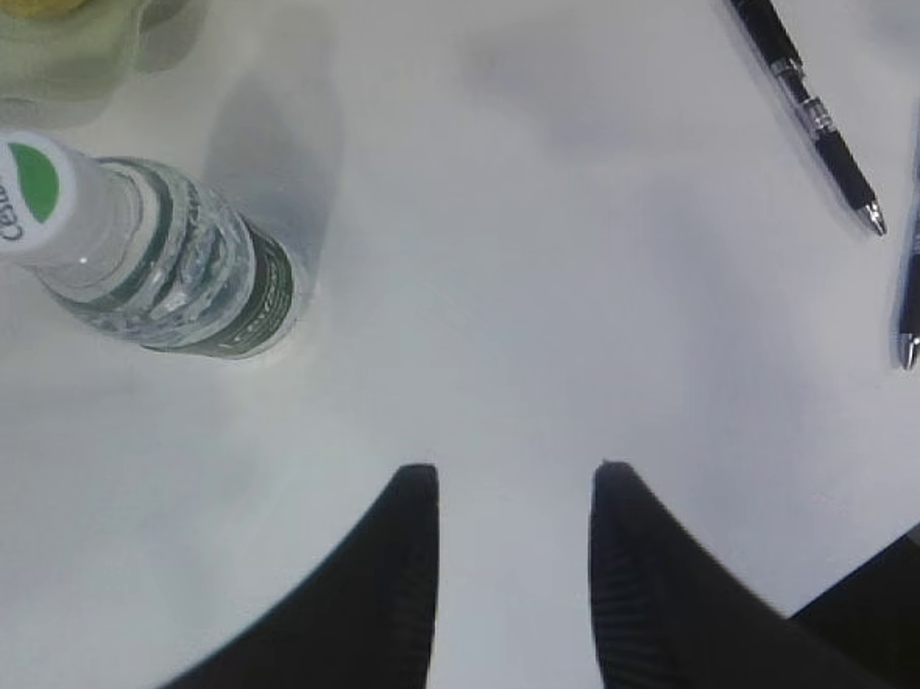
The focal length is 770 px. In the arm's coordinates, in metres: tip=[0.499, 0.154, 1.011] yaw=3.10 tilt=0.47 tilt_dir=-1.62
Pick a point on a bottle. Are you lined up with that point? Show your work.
Bottle: pixel (136, 248)
Spot straight below the gripper: (504, 438)
Offset right in the picture ≈ -0.110 m
Offset up in the picture ≈ 0.061 m
Picture right, in the arm's axes = (cos(yaw), sin(yaw)) = (cos(3.10), sin(3.10)) = (-0.999, 0.042)
Picture up, in the arm's axes = (-sin(yaw), cos(yaw)) = (-0.042, -0.999)
Move = offset right * picture right + offset up * picture up = -0.110 * (-0.999, 0.042) + 0.061 * (-0.042, -0.999) = (0.107, -0.066) m
Goal = tip + move = (0.499, 0.154) + (0.107, -0.066) = (0.606, 0.088) m
Length of the move = sqrt(0.107^2 + (-0.066)^2) = 0.126 m
Lined up (within 0.02 m)? 0.126 >= 0.02, so no
